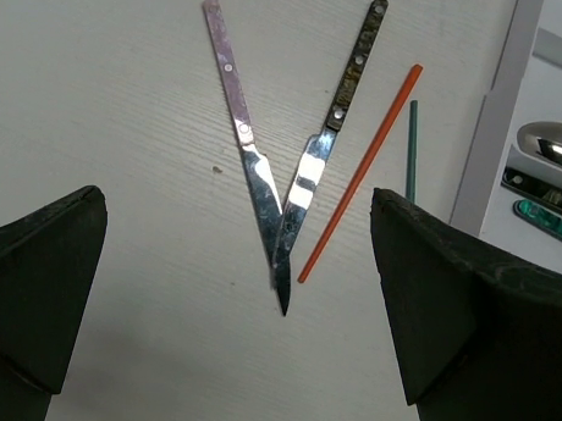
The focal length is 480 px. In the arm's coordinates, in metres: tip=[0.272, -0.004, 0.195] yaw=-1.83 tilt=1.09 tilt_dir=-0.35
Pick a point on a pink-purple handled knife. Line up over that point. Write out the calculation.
Pink-purple handled knife: at (231, 79)
Going straight down, the gripper lands at: (202, 221)
Gap right in the picture ≈ 0.018 m
Gap up in the picture ≈ 0.101 m
Picture right, in the arm's axes = (cos(yaw), sin(yaw)) = (cos(-1.83), sin(-1.83)) = (-0.256, -0.967)
Picture up, in the arm's axes = (-sin(yaw), cos(yaw)) = (0.967, -0.256)
Move = gap right · picture right + gap up · picture up = 0.018 · (-0.256, -0.967) + 0.101 · (0.967, -0.256) = (0.093, -0.043) m
Target = tip + move = (0.272, -0.004) + (0.093, -0.043) = (0.365, -0.047) m
Length of the move = √(0.093² + (-0.043)²) = 0.102 m
Lined up before moving (within 0.02 m)? 0.102 ≥ 0.02, so no
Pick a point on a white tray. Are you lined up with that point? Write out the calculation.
White tray: at (539, 31)
Going straight down, the gripper lands at: (202, 221)
Gap right in the picture ≈ 0.255 m
Gap up in the picture ≈ 0.146 m
Picture right, in the arm's axes = (cos(yaw), sin(yaw)) = (cos(-1.83), sin(-1.83)) = (-0.256, -0.967)
Picture up, in the arm's axes = (-sin(yaw), cos(yaw)) = (0.967, -0.256)
Move = gap right · picture right + gap up · picture up = 0.255 · (-0.256, -0.967) + 0.146 · (0.967, -0.256) = (0.076, -0.284) m
Target = tip + move = (0.272, -0.004) + (0.076, -0.284) = (0.348, -0.288) m
Length of the move = √(0.076² + (-0.284)²) = 0.294 m
Lined up (within 0.02 m)? 0.294 ≥ 0.02, so no
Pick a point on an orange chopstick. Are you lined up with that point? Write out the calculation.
Orange chopstick: at (361, 175)
Going straight down, the gripper lands at: (202, 221)
Gap right in the picture ≈ 0.115 m
Gap up in the picture ≈ 0.034 m
Picture right, in the arm's axes = (cos(yaw), sin(yaw)) = (cos(-1.83), sin(-1.83)) = (-0.256, -0.967)
Picture up, in the arm's axes = (-sin(yaw), cos(yaw)) = (0.967, -0.256)
Move = gap right · picture right + gap up · picture up = 0.115 · (-0.256, -0.967) + 0.034 · (0.967, -0.256) = (0.003, -0.120) m
Target = tip + move = (0.272, -0.004) + (0.003, -0.120) = (0.275, -0.124) m
Length of the move = √(0.003² + (-0.120)²) = 0.120 m
Lined up (within 0.02 m)? 0.120 ≥ 0.02, so no
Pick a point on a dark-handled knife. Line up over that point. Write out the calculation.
Dark-handled knife: at (356, 66)
Going straight down, the gripper lands at: (202, 221)
Gap right in the picture ≈ 0.112 m
Gap up in the picture ≈ 0.116 m
Picture right, in the arm's axes = (cos(yaw), sin(yaw)) = (cos(-1.83), sin(-1.83)) = (-0.256, -0.967)
Picture up, in the arm's axes = (-sin(yaw), cos(yaw)) = (0.967, -0.256)
Move = gap right · picture right + gap up · picture up = 0.112 · (-0.256, -0.967) + 0.116 · (0.967, -0.256) = (0.084, -0.138) m
Target = tip + move = (0.272, -0.004) + (0.084, -0.138) = (0.356, -0.142) m
Length of the move = √(0.084² + (-0.138)²) = 0.162 m
Lined up before moving (within 0.02 m)? 0.162 ≥ 0.02, so no
